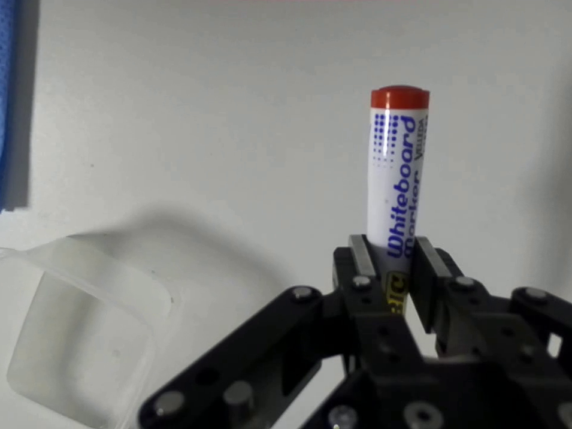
Which has the larger depth value, the marker @ [398, 173] or point [535, 208]?
Point [535, 208].
Could you figure out which of point [320, 200] and point [417, 293] is farther away?
Point [320, 200].
I want to know how far point [439, 60] is from the camera. [cm] Roughly is fine.
23 centimetres.
Distance from camera: which is greater, point [546, 151] or point [180, 389]?
Point [546, 151].
Say the depth of point [274, 270]. [cm] Roughly is fine.
28 centimetres.
How much is the distance from point [546, 151] to the marker @ [398, 173]? [cm] Roughly is fine.
14 centimetres.
